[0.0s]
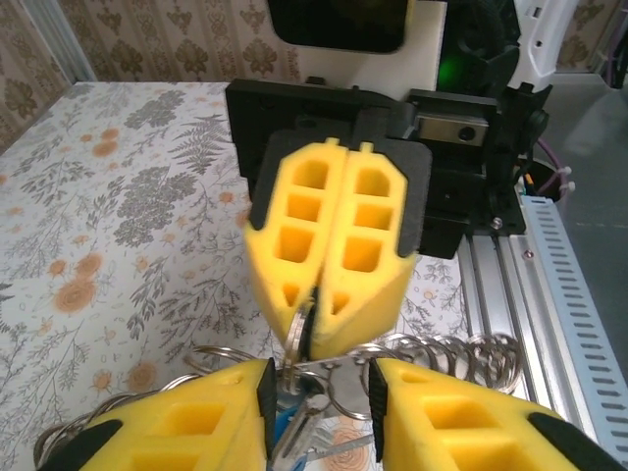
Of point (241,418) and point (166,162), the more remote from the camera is point (166,162).
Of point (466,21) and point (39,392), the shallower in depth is point (466,21).
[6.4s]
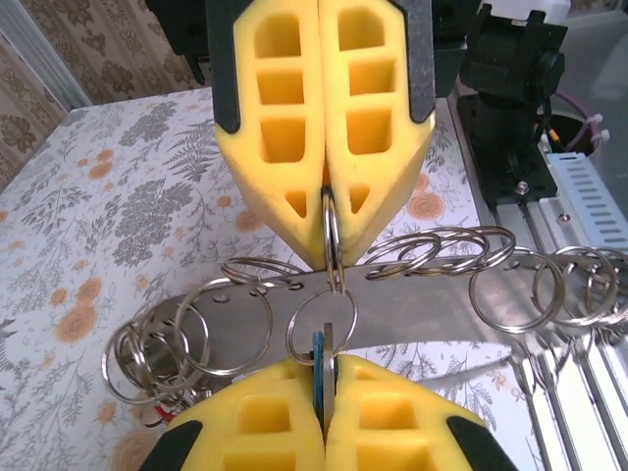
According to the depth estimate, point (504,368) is twelve inches from the camera.
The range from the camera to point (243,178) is three inches.
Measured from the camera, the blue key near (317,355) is three inches away.
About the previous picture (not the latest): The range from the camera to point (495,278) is sixteen inches.
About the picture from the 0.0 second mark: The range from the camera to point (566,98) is twenty-five inches.
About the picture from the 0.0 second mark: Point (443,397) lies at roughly three inches from the camera.
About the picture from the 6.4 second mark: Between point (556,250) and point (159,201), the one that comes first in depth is point (556,250).
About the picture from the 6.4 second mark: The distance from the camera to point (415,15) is three inches.
